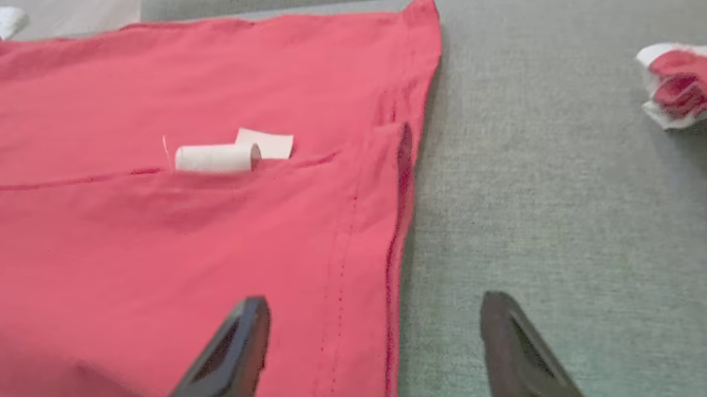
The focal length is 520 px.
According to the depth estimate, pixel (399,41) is 25.2 cm from the camera.
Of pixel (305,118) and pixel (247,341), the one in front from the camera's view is pixel (247,341).
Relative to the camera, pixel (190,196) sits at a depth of 17.7 cm.
